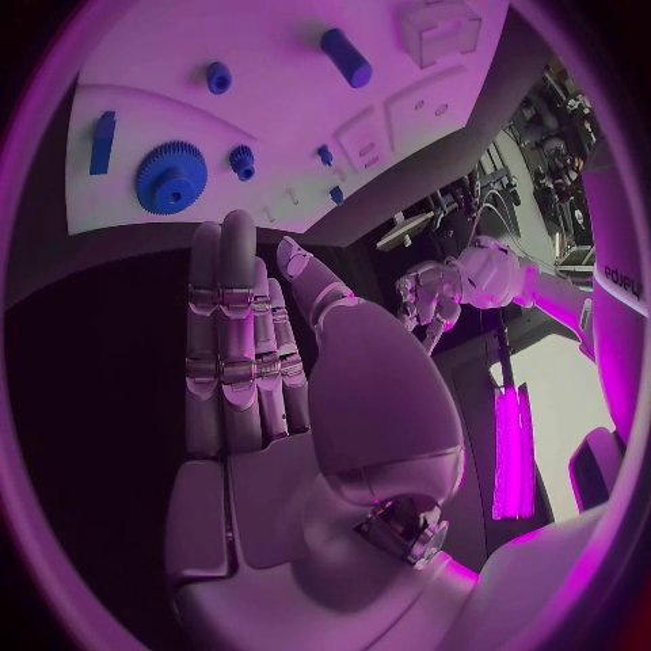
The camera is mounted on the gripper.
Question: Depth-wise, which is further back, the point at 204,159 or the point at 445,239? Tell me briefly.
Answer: The point at 445,239 is deeper.

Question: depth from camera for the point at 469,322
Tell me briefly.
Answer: It's about 236 cm away.

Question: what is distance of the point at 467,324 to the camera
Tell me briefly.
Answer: Looks like 240 cm.

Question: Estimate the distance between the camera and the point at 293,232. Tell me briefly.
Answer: Somewhere near 38 cm.

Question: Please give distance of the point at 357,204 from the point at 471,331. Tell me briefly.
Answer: 309 cm

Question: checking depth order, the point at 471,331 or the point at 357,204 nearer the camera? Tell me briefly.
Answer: Pretty sure it's the point at 357,204.

